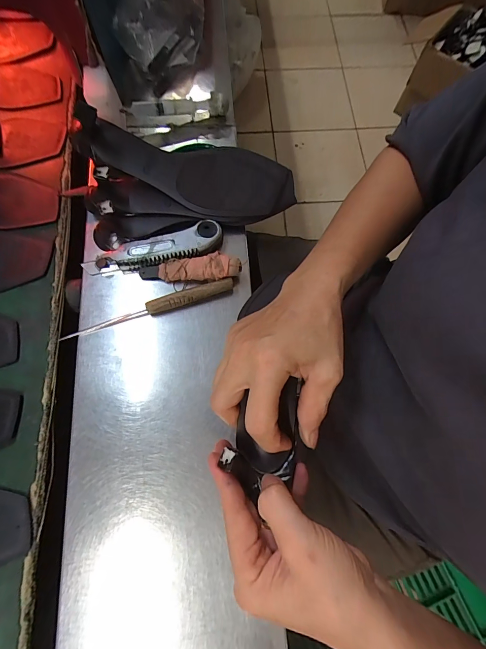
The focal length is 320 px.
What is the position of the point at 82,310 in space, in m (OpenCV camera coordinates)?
(-0.183, -0.016, 0.366)

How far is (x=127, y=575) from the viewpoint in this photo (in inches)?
11.37

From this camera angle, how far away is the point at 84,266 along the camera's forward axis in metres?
0.380

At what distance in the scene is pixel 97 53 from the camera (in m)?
0.385

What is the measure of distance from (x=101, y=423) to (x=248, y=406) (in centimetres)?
19.2

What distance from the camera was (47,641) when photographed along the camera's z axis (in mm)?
291

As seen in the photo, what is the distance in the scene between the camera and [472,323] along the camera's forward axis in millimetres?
180

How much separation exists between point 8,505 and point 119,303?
0.229 m

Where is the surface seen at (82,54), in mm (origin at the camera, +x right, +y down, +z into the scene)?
(-192, -323, 384)

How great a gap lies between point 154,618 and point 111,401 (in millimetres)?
193

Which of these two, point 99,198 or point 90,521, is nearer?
point 90,521

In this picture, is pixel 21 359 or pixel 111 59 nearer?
pixel 21 359

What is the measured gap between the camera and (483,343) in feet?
0.573

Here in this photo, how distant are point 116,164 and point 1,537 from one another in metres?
0.411

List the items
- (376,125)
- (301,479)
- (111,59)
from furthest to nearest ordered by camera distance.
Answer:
(376,125) → (111,59) → (301,479)

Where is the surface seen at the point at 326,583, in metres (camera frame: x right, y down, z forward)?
(0.046, 0.143, 0.177)

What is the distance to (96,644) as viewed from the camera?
0.274 meters

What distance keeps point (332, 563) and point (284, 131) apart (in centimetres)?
173.6

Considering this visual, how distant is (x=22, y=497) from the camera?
0.321m

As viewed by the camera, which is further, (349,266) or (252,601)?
(349,266)

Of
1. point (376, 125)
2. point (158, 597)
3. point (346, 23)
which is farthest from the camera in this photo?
point (346, 23)

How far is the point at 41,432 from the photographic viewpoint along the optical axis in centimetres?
34.2

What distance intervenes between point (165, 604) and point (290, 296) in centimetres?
29.1
